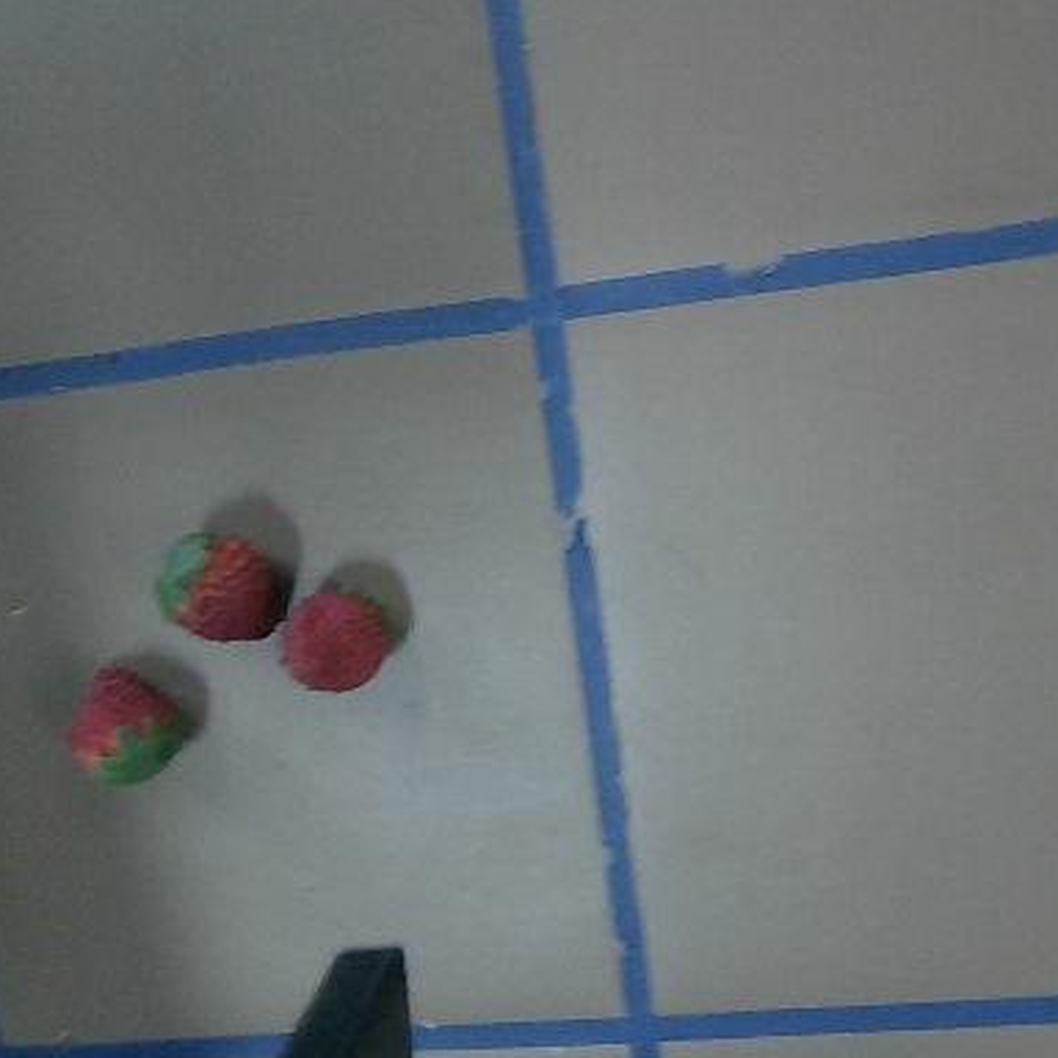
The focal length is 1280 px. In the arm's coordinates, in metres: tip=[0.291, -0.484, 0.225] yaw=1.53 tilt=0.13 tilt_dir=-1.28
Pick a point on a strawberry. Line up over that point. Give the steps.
Strawberry: at (128, 733)
Spot straight below the gripper: (834, 591)
Gap right in the picture: about -0.215 m
Gap up in the picture: about -0.040 m
Picture right, in the arm's axes = (cos(yaw), sin(yaw)) = (cos(1.53), sin(1.53)) = (0.041, 0.999)
Picture up, in the arm's axes = (-sin(yaw), cos(yaw)) = (-0.999, 0.041)
Move = gap right * picture right + gap up * picture up = -0.215 * (0.041, 0.999) + (-0.040) * (-0.999, 0.041) = (0.031, -0.216) m
Target = tip + move = (0.291, -0.484) + (0.031, -0.216) = (0.322, -0.700) m
Length of the move = sqrt(0.031^2 + (-0.216)^2) = 0.218 m
Lined up before moving (within 0.02 m)? 0.218 >= 0.02, so no
